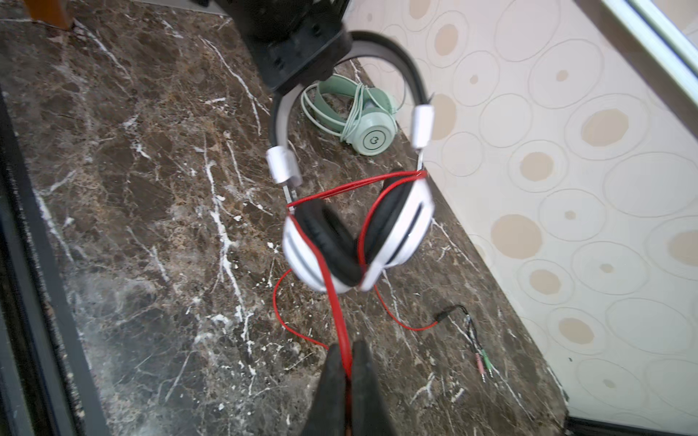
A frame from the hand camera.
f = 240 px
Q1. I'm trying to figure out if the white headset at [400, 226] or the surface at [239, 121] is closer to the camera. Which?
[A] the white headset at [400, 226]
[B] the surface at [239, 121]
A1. A

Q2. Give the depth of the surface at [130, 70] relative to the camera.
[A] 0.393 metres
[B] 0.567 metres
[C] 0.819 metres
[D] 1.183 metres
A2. A

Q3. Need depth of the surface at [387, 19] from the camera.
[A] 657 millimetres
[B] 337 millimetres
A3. A

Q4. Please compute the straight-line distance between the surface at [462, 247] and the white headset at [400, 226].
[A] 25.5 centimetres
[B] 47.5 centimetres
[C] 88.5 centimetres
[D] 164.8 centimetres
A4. B

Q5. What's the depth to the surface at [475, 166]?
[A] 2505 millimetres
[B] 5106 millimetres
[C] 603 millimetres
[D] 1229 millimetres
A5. C

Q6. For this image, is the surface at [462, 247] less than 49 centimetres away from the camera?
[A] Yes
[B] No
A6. B

